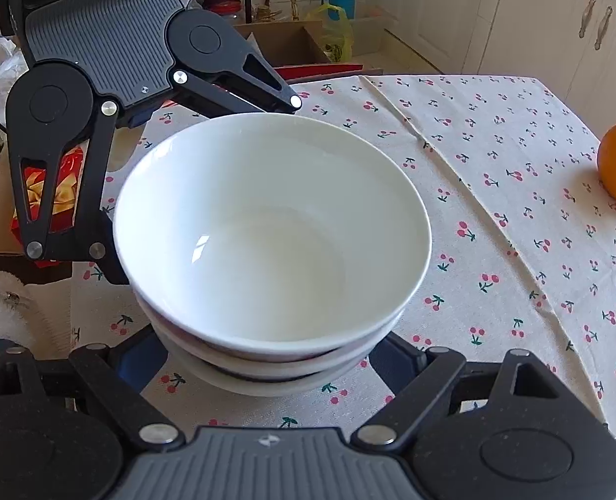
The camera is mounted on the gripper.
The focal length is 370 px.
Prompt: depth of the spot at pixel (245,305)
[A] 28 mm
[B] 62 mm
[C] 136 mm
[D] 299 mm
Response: C

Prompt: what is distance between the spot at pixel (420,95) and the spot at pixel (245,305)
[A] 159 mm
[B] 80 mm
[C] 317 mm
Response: C

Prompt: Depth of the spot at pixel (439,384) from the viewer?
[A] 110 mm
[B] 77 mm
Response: B

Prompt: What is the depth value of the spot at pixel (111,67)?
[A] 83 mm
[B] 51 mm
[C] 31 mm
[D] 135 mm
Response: D

